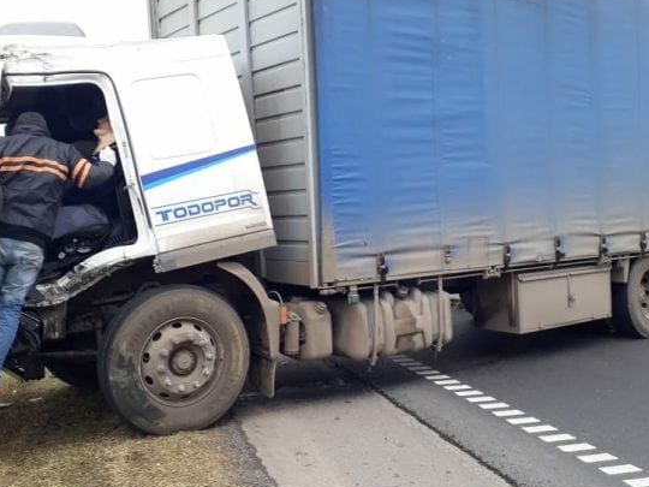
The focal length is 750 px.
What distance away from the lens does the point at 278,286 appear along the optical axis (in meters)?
6.53

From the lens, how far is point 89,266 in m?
5.07

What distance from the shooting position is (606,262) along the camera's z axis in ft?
26.9

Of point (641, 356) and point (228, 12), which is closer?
point (228, 12)

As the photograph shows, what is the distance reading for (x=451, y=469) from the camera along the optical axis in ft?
15.4

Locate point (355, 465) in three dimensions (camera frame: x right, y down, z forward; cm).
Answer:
(20, 143, 481)

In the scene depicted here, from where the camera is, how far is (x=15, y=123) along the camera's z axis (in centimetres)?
531

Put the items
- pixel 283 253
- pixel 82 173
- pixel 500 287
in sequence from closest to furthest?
pixel 82 173 → pixel 283 253 → pixel 500 287

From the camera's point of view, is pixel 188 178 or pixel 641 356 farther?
pixel 641 356

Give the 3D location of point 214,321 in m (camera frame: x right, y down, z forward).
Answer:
(-0.80, 0.57, 5.48)

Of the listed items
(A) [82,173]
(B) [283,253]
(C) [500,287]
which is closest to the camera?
(A) [82,173]

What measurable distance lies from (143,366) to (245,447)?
911 millimetres

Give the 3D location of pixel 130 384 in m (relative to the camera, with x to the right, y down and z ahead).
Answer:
(-1.33, 0.97, 5.19)

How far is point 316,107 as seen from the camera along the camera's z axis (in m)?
5.79

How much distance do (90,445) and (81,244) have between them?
139 centimetres

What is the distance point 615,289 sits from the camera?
878 centimetres

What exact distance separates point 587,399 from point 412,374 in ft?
5.66

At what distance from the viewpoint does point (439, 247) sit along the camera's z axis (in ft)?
21.5

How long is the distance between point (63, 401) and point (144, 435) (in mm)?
1539

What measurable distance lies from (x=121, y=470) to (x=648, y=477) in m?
3.23

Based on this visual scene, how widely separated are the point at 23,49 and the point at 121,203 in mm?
1226

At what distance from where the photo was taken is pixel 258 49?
630cm

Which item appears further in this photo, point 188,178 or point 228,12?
point 228,12
